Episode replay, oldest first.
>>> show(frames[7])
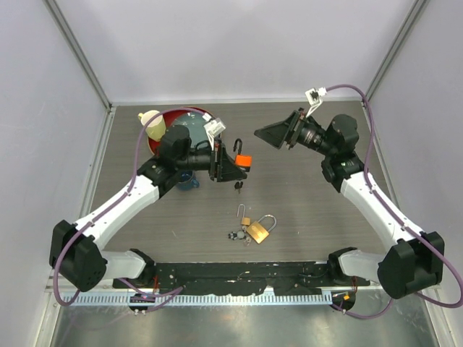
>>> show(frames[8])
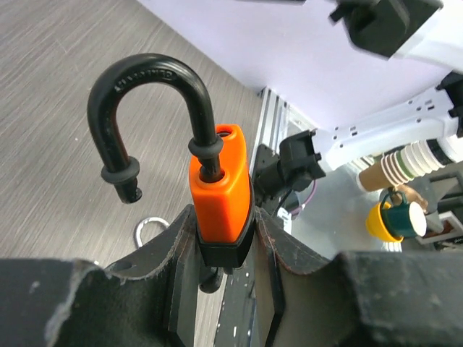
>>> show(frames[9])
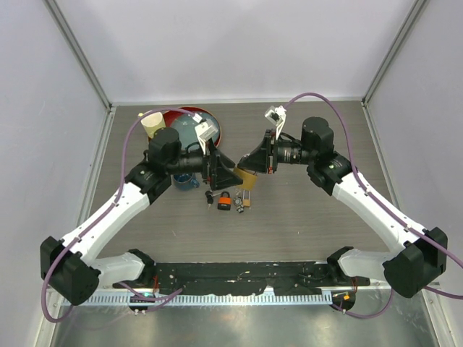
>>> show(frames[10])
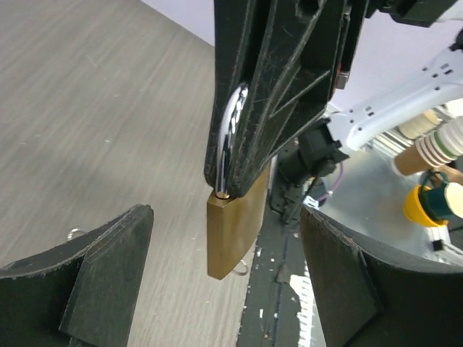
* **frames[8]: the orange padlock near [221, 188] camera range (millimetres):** 91
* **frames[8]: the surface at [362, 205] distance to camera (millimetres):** 813
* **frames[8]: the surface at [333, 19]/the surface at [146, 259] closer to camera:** surface at [146, 259]
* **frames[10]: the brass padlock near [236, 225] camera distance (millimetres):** 142
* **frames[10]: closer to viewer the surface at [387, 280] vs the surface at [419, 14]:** surface at [387, 280]
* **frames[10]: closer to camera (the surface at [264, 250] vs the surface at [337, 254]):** surface at [337, 254]
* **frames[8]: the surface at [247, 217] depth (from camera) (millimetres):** 113
